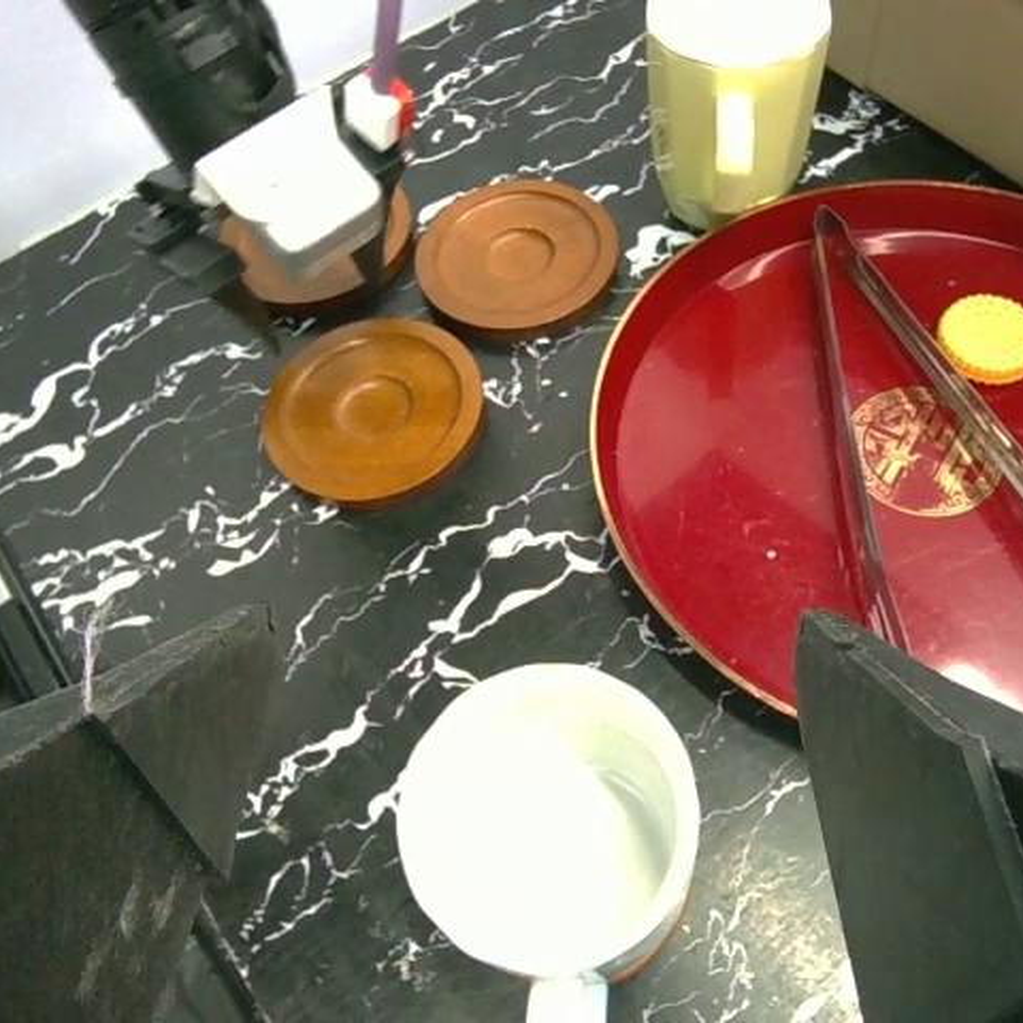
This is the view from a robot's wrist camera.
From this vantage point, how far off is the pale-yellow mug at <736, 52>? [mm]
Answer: 401 mm, roughly.
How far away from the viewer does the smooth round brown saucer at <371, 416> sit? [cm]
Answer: It's 45 cm away.
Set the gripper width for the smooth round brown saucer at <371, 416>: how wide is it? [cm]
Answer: About 11 cm across.
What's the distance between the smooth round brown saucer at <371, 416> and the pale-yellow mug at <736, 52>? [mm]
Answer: Best guess: 235 mm.
